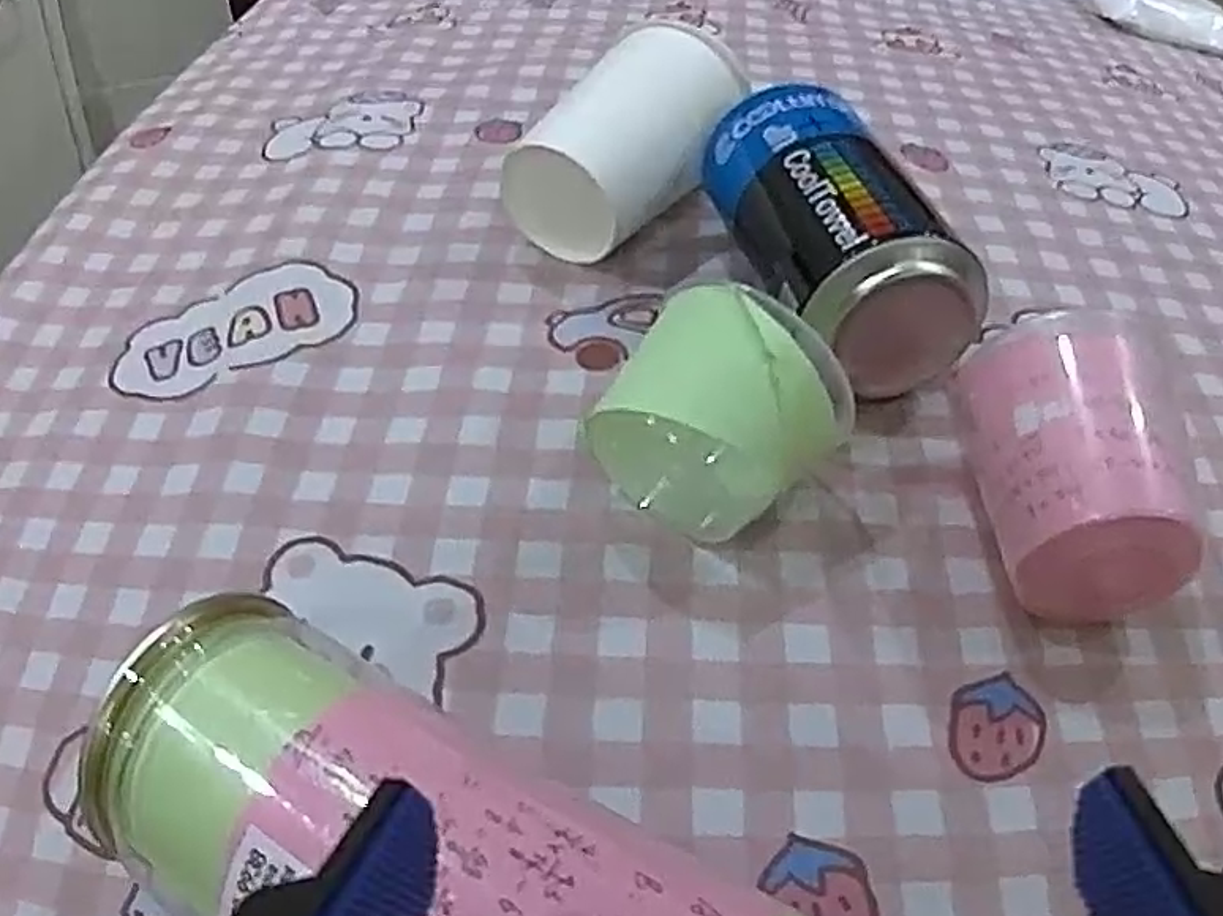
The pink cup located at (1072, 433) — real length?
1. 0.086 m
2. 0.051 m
1
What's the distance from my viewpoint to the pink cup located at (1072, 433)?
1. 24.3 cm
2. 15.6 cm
1
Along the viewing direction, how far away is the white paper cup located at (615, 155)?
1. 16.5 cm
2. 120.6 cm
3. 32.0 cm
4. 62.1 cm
3
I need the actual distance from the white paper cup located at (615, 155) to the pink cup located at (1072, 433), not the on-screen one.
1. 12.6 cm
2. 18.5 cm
2
